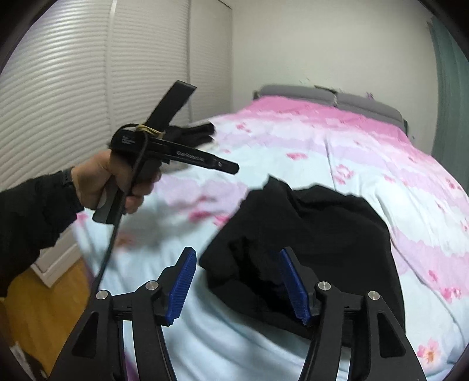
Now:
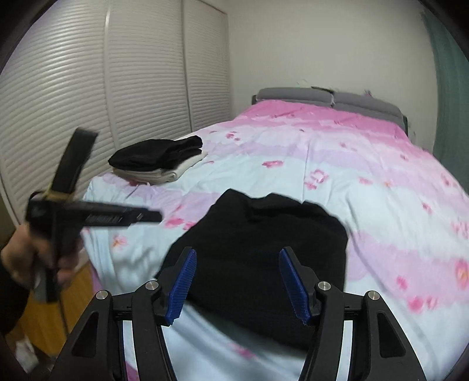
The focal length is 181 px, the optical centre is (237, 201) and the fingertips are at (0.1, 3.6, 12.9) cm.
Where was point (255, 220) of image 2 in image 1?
[303, 213]
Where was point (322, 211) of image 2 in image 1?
[367, 205]
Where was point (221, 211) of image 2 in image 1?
[264, 201]
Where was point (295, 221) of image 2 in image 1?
[346, 214]
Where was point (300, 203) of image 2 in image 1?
[344, 196]
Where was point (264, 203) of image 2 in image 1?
[308, 195]
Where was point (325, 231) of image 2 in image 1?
[374, 226]
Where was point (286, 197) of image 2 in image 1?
[331, 190]
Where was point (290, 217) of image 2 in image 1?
[341, 211]
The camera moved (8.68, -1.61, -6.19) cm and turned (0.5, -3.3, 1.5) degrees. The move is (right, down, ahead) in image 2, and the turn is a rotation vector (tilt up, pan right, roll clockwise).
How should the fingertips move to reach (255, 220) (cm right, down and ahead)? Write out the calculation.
In image 1: (303, 213)
Lens distortion: small
Without the rotation = (303, 213) rotated by (-0.5, 3.3, -1.5) degrees = (315, 213)
Disparity in x = 315 - 255 = 60 px
Pixels from centre = 315 - 237 = 78 px
Depth = (focal length × move right - pixels from centre × move ahead) / disparity = (181 × 8.68 - 78 × (-6.19)) / 60 = (1571.08 - (-482.82)) / 60 = 2053.9 / 60 = 34.2 cm
Right of the camera = (x - centre x) × depth / focal length = (255 - 237) × 34.2 / 181 = 3.4 cm
Down from the camera = (y - centre y) × depth / focal length = (220 - 201) × 34.2 / 181 = 3.6 cm
From the fingertips = (right, down, depth) - fingertips = (3.4, 3.6, 34.2) - (0.1, 3.6, 12.9) = (3.3, 0.0, 21.3) cm
Would the fingertips close on that exact spot? no
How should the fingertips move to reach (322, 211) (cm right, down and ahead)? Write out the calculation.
In image 1: (367, 205)
Lens distortion: too large to triangulate
Depth by eye ≈ 32.6 cm
Right of the camera ≈ 16.5 cm
Down from the camera ≈ 2.0 cm
From the fingertips = (right, down, depth) - fingertips = (16.5, 2.0, 32.6) - (0.1, 3.6, 12.9) = (16.4, -1.6, 19.7) cm
Would the fingertips close on that exact spot? no
